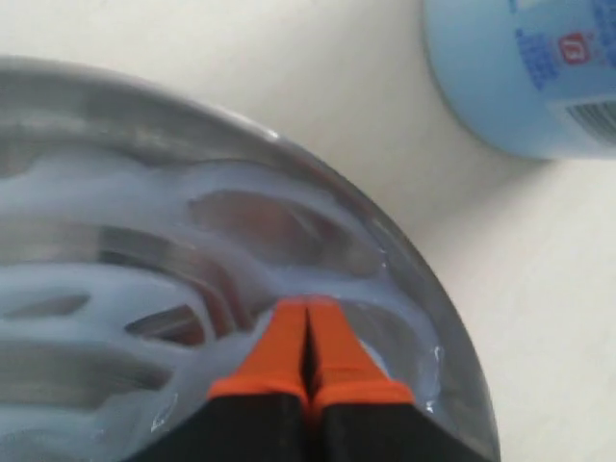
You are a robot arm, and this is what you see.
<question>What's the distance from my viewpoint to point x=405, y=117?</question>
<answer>The distance from the camera to point x=405, y=117 is 14.3 cm.</answer>
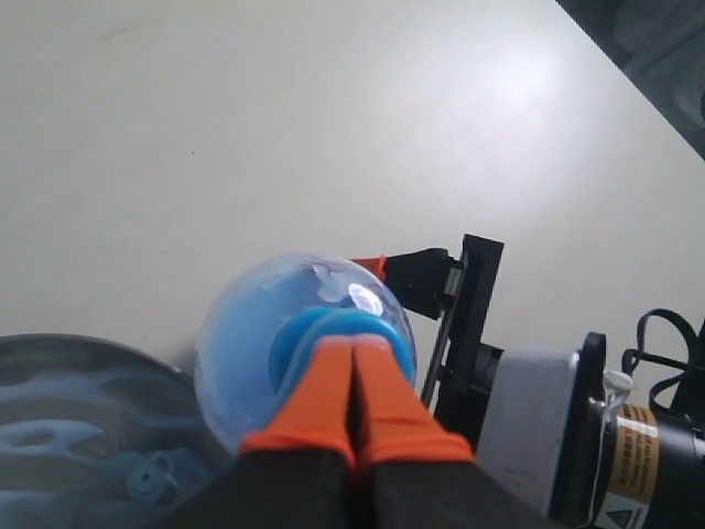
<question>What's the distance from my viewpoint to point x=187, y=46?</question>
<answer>The distance from the camera to point x=187, y=46 is 39.2 cm.</answer>
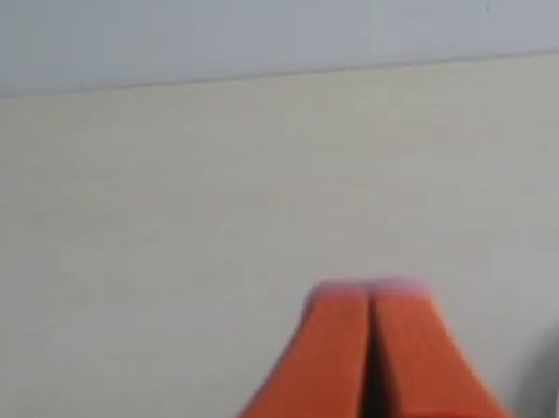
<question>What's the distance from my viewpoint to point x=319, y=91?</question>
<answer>The distance from the camera to point x=319, y=91 is 68.1 cm.</answer>
